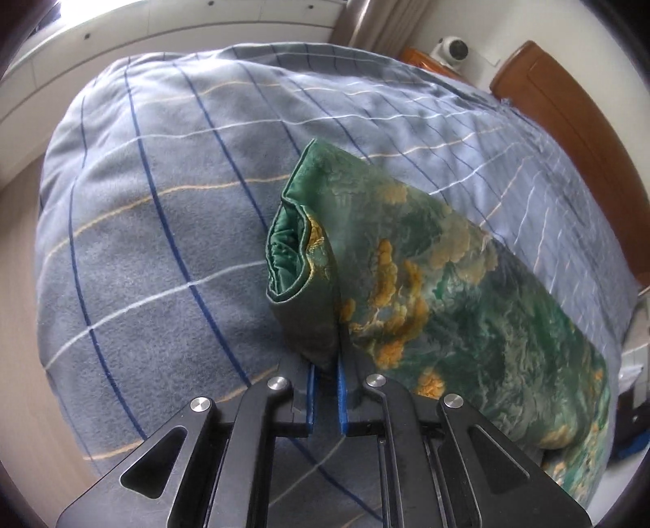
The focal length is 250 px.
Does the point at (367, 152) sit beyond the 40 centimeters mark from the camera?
No
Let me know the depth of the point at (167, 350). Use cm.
Roughly 8 centimeters
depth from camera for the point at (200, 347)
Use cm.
Roughly 8 centimeters
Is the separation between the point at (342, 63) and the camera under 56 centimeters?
Yes
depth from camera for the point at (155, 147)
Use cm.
Roughly 10 centimeters
